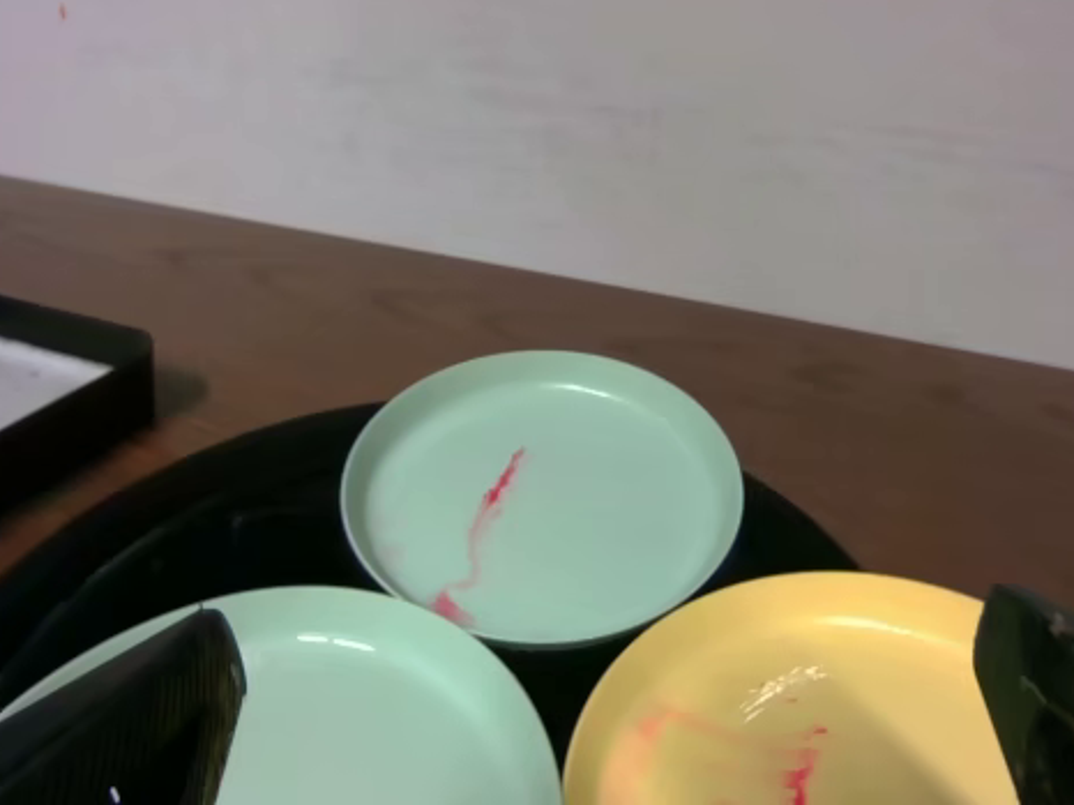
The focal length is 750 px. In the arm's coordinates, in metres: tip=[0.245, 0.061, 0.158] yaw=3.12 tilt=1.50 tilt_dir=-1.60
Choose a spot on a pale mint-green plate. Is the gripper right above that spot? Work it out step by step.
Pale mint-green plate: at (542, 474)
Where the gripper would land: below the picture
Error right in the picture ≈ -0.013 m
Error up in the picture ≈ 0.236 m
Picture right, in the arm's axes = (cos(yaw), sin(yaw)) = (cos(3.12), sin(3.12)) = (-1.000, 0.022)
Picture up, in the arm's axes = (-sin(yaw), cos(yaw)) = (-0.022, -1.000)
Move = error right × picture right + error up × picture up = -0.013 × (-1.000, 0.022) + 0.236 × (-0.022, -1.000) = (0.008, -0.236) m
Goal = tip + move = (0.245, 0.061) + (0.008, -0.236) = (0.253, -0.175) m
Distance to move = √(0.008² + (-0.236)²) = 0.236 m
Lined up (within 0.02 m)? 0.236 ≥ 0.02, so no
